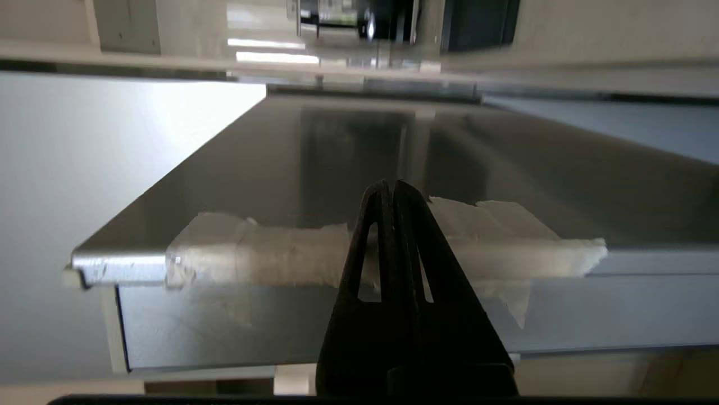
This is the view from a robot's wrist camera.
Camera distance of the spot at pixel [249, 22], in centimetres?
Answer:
118.3
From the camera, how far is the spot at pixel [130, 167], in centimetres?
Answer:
65.6
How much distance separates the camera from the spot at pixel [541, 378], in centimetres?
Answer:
103.2
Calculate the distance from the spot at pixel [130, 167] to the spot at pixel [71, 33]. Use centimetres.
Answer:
80.1
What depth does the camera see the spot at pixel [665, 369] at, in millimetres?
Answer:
1085
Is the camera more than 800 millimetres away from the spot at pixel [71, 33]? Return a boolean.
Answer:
true
